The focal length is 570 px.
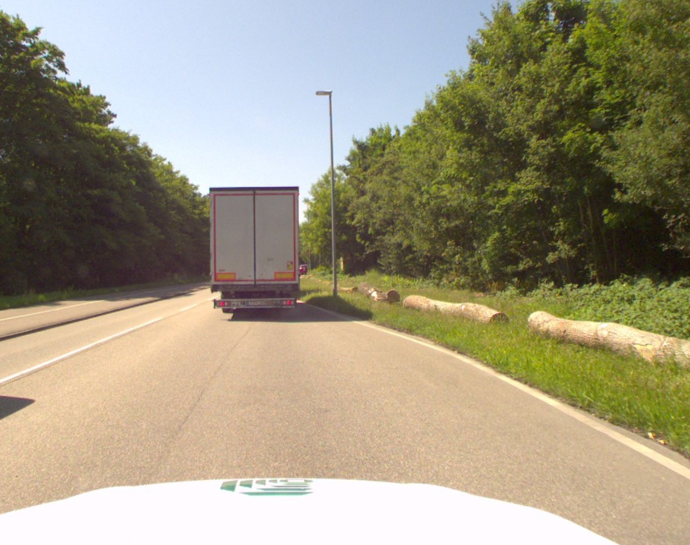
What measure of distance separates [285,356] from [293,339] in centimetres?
221

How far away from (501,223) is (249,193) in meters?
9.89

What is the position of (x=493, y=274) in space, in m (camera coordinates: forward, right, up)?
(25.55, 6.06, -0.08)

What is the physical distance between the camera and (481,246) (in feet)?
77.7

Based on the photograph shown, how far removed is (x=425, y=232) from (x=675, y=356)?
70.1 feet

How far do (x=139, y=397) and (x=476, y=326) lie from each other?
707 centimetres

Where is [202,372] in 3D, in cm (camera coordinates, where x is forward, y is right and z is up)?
(813, -212, -144)

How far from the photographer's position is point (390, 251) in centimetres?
4423

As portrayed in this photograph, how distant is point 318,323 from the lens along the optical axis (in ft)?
49.9

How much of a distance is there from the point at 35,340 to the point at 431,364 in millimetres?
9690

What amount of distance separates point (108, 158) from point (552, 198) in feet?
104

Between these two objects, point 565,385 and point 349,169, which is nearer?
point 565,385

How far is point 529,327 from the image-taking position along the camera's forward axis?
10.5 meters

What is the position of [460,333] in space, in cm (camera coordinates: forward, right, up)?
(1127, 208, -113)

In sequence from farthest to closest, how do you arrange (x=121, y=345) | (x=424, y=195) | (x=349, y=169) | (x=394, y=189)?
(x=349, y=169) > (x=394, y=189) > (x=424, y=195) > (x=121, y=345)

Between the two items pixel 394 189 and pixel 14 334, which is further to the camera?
pixel 394 189

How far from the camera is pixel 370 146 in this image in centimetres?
5562

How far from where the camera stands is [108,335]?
12544mm

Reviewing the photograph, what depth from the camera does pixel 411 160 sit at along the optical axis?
35.3 m

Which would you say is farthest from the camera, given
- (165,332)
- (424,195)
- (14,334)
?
(424,195)

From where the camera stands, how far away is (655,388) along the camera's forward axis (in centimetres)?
602

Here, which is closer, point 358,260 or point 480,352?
point 480,352

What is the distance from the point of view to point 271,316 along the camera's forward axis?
17043mm
